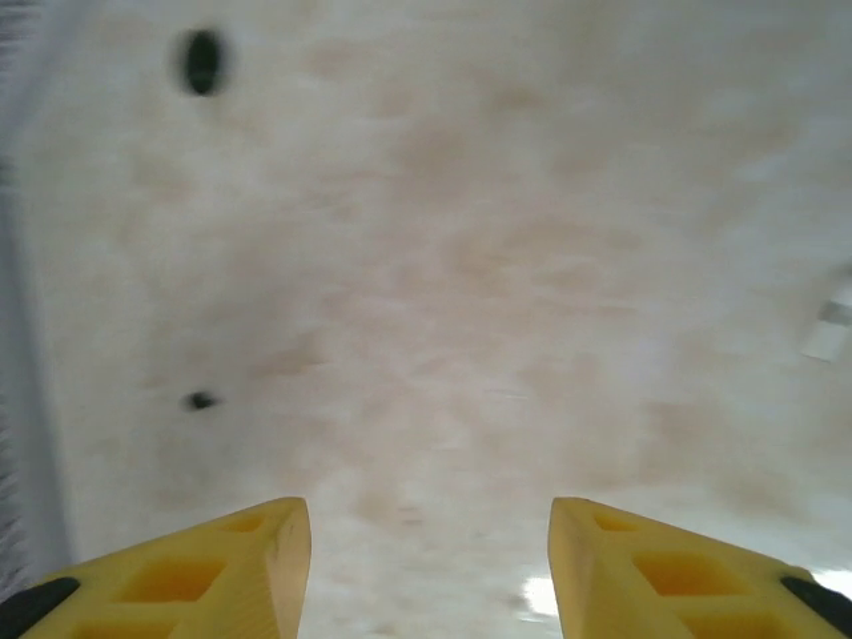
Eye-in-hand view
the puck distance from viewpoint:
41.2cm.
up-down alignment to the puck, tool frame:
Up 8.1cm.
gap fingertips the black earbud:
40.0cm.
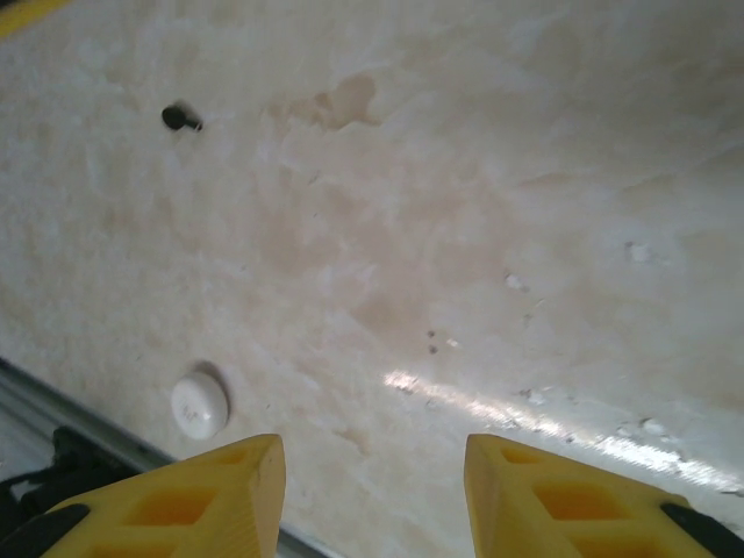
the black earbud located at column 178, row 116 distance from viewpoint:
30.8cm.
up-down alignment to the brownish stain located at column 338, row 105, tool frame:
Up 5.2cm.
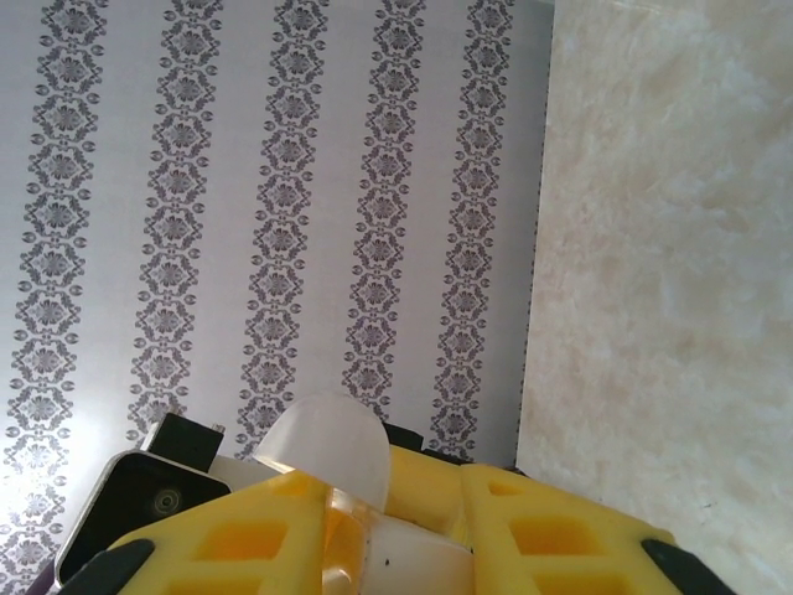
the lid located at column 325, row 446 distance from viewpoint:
8.0cm.
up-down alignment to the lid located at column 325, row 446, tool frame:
Up 1.6cm.
